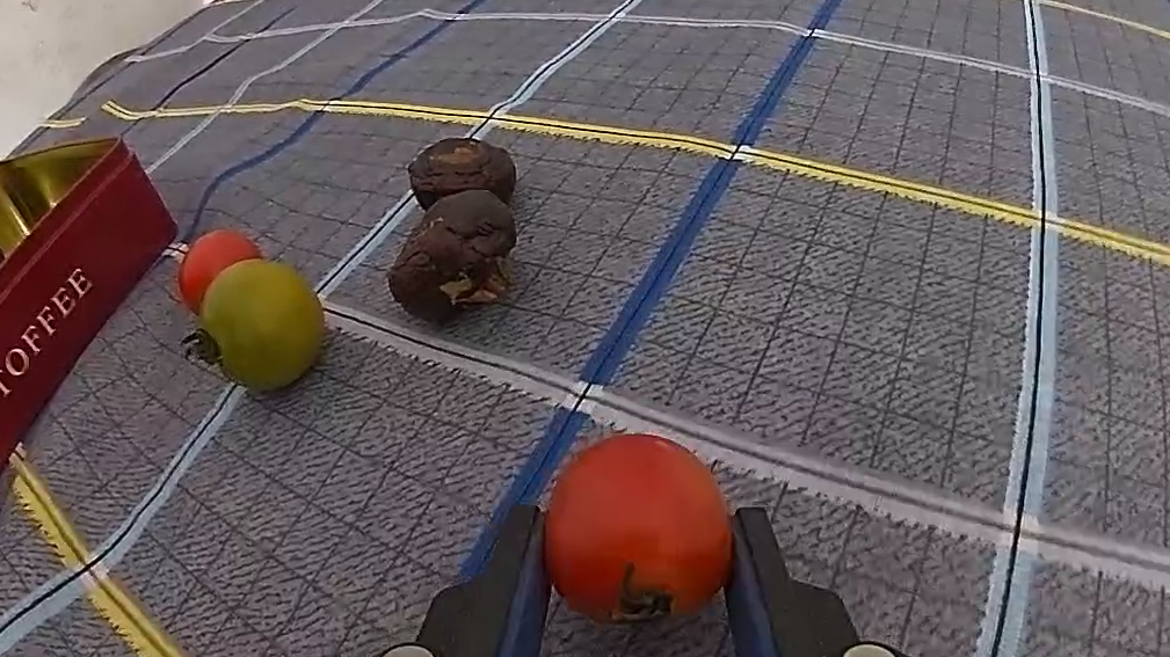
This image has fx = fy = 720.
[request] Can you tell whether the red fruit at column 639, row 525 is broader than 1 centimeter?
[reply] yep
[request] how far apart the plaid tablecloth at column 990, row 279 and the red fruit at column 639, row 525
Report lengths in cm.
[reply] roughly 13.0 centimeters
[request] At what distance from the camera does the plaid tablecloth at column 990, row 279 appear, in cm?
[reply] roughly 17.9 centimeters
